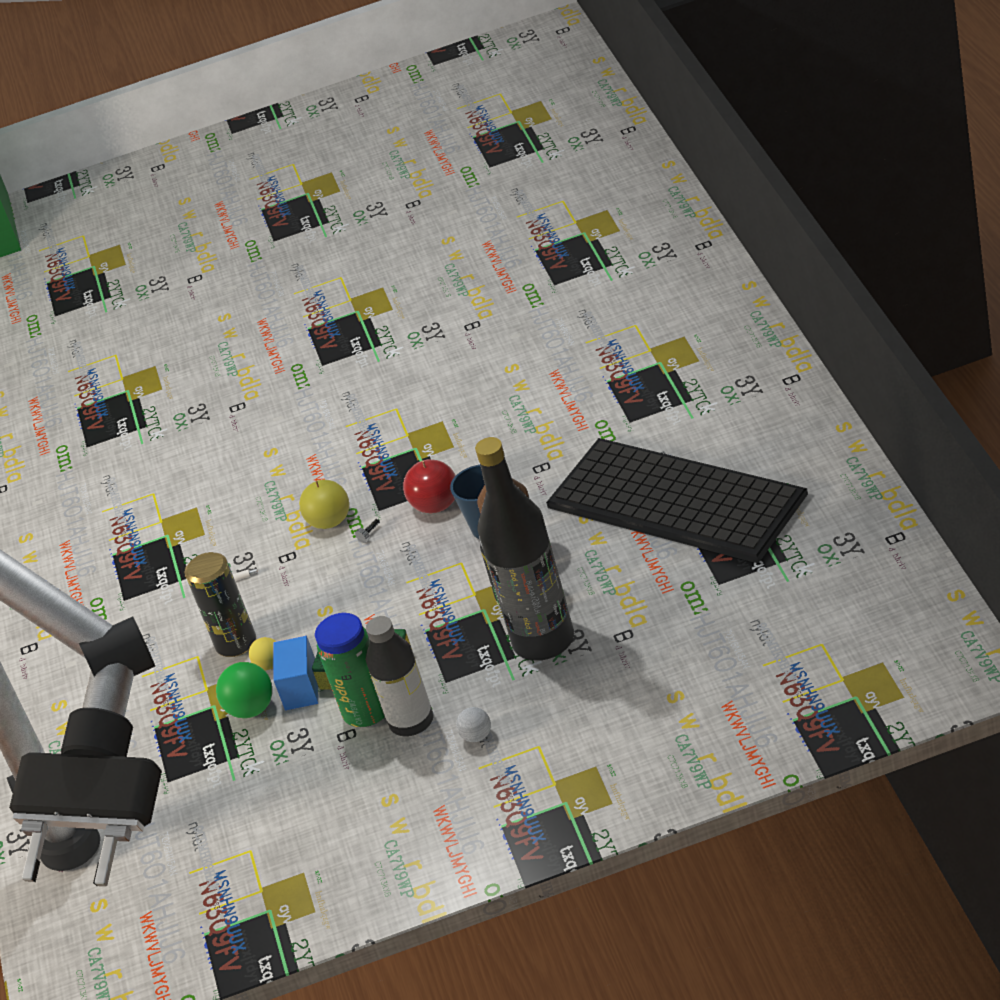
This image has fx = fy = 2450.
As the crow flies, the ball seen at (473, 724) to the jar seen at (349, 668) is 0.15 meters.
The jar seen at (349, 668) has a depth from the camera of 2.78 meters.
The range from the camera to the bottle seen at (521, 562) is 2.77 meters.
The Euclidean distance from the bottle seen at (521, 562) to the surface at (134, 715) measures 0.53 meters.
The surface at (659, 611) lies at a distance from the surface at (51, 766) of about 0.82 meters.
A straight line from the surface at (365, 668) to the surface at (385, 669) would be 0.04 meters long.
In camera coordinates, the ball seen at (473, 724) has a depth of 2.77 meters.
